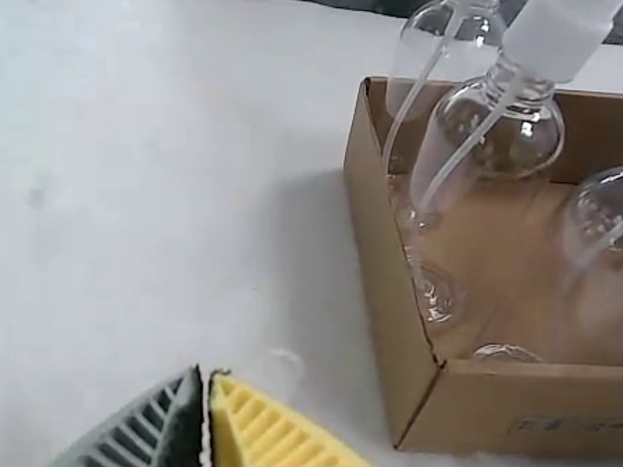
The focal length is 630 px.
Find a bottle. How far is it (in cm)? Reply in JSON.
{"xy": [494, 136], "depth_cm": 18.9}
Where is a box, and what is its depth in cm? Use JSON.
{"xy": [448, 405], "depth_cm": 18.4}
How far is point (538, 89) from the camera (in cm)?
17.8
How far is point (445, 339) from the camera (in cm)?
24.1
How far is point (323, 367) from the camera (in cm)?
22.9
